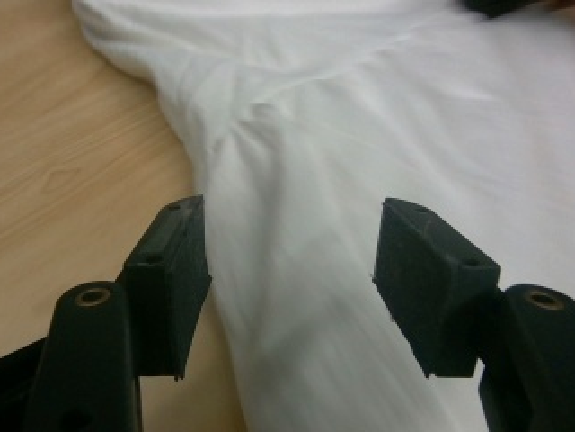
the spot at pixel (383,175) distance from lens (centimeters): 20.5
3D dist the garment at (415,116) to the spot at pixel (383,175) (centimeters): 4.9
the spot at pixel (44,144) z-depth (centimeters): 20.1
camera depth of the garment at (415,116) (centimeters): 22.9
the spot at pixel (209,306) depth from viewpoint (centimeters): 16.7
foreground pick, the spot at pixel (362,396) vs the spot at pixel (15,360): spot at pixel (15,360)
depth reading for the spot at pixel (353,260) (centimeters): 18.1
